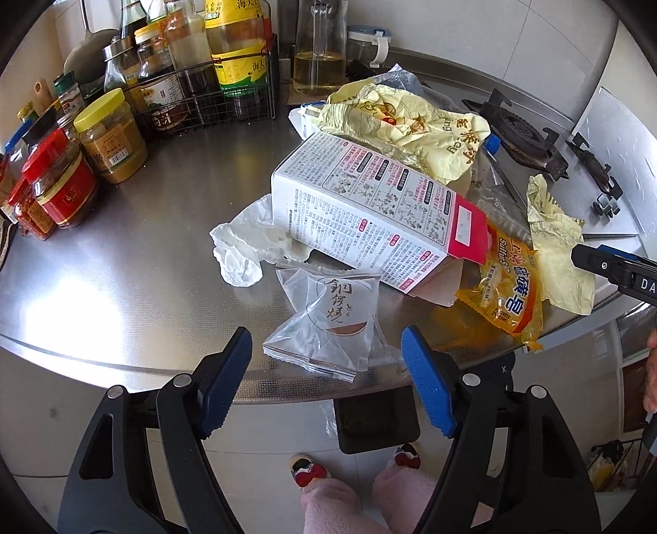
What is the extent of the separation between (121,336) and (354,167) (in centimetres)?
21.4

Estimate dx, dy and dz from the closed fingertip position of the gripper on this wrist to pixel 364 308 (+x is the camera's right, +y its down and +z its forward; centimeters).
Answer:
(1.9, -1.2, 0.1)

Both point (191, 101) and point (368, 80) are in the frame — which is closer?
point (368, 80)

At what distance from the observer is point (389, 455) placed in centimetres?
73.6

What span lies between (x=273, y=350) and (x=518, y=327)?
0.554 feet

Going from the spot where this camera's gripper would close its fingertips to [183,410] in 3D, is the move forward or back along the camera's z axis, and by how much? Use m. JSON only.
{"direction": "back", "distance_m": 0.075}

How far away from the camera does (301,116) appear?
0.760 feet

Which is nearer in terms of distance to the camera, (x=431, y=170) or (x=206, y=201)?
(x=431, y=170)

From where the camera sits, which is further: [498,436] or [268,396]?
[498,436]

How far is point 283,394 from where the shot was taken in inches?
5.59

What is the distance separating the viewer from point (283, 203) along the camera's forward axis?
0.15m

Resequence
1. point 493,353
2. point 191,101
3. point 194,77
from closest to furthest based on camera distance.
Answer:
point 493,353
point 194,77
point 191,101

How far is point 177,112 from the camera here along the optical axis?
23.7 centimetres

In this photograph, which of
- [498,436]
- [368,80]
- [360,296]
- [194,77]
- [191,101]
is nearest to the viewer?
[360,296]

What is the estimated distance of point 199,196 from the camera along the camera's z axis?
0.698 ft

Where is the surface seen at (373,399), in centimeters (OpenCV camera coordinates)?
(12.1, 36.5, 60.4)

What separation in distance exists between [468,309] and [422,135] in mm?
136

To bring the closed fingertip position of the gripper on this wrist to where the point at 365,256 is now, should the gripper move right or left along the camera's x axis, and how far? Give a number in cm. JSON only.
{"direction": "right", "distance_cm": 2.3}

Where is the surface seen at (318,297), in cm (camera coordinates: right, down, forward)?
(-0.5, 1.7, 13.0)

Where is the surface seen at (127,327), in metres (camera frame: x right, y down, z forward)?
(-0.160, 0.050, 0.149)

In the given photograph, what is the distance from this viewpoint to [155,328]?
0.500ft

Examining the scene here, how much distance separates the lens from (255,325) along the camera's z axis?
0.530ft

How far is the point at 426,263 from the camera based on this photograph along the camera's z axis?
13.9 cm

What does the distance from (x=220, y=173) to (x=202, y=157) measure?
46 millimetres

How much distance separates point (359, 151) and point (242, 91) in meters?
0.20

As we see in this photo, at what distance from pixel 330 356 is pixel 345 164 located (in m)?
0.11

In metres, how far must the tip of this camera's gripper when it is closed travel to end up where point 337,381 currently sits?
0.04
